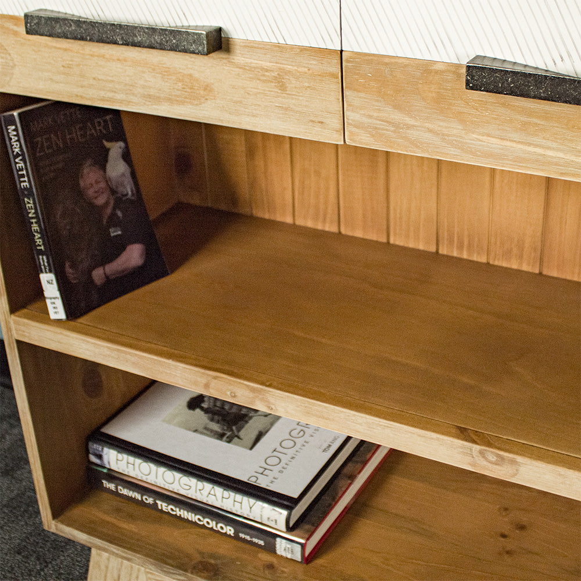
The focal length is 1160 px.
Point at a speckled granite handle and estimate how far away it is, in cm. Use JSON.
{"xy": [124, 32], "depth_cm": 110.1}
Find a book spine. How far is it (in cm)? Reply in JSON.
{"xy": [196, 513], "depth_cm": 141.9}
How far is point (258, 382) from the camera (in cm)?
120.3
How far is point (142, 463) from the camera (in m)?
1.440
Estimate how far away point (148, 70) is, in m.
1.126
